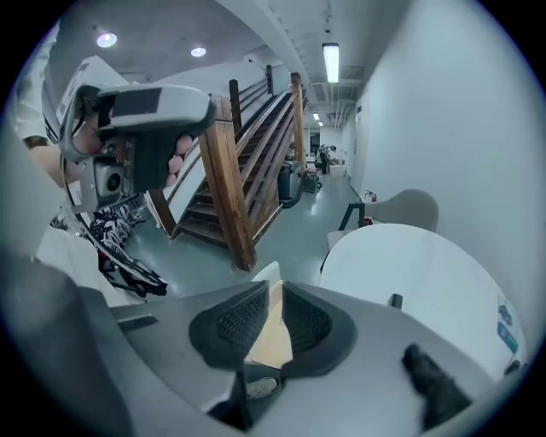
Can you tell if the surface at (207, 281) is closer to the camera than the surface at (279, 177)?
yes
Is the surface at (186, 149) more remote from the camera than the surface at (243, 125)?
no
Is the surface at (298, 196) in front of the surface at (280, 186), as seen from the camera?
no
distance the surface at (243, 125) and the surface at (207, 281)
Measure in cm.
326 centimeters
What distance is there between the surface at (186, 149) and the surface at (237, 102) (cm)?
336 centimeters
Quick one: depth of the surface at (237, 102) (cm)?
222 centimeters
Next, the distance between the surface at (298, 196) and the surface at (279, 177). Measure in cm.
61 centimeters
